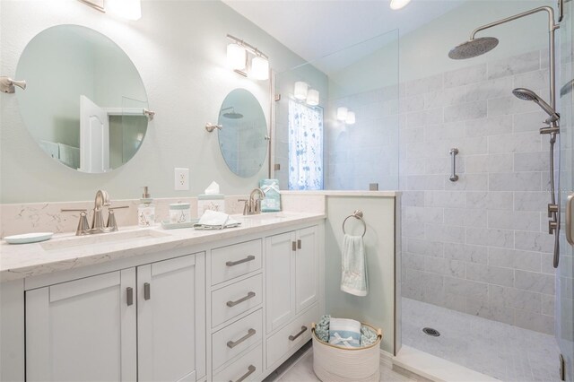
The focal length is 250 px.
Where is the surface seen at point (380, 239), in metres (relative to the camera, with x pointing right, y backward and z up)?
(0.61, -1.61, -0.32)

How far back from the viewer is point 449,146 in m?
2.36

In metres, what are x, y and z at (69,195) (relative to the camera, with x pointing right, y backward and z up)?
(-1.00, -1.13, -0.02)

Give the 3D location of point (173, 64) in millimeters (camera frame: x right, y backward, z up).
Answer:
(-697, -1515, 780)

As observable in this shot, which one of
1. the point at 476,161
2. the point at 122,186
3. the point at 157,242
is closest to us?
the point at 157,242

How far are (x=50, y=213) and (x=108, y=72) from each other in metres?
0.73

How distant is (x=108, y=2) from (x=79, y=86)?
465mm

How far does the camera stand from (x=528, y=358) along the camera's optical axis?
63.7 inches

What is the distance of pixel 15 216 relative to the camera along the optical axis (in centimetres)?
98

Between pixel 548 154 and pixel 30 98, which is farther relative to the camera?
pixel 548 154

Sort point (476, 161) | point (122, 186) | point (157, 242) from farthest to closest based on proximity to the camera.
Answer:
point (476, 161)
point (122, 186)
point (157, 242)

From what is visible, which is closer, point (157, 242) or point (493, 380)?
point (157, 242)

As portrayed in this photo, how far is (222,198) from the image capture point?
152cm

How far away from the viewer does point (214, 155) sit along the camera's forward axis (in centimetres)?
177

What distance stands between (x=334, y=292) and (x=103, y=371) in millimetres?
1401

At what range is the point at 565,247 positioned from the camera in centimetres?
121

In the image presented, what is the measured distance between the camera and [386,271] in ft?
5.22

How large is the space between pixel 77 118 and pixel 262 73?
1.34 metres

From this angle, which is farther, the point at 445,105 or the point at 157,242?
the point at 445,105

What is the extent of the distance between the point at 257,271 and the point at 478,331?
1.93m

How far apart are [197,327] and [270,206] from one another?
113 centimetres

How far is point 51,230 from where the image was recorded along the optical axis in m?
1.07

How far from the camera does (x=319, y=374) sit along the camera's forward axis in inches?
55.9
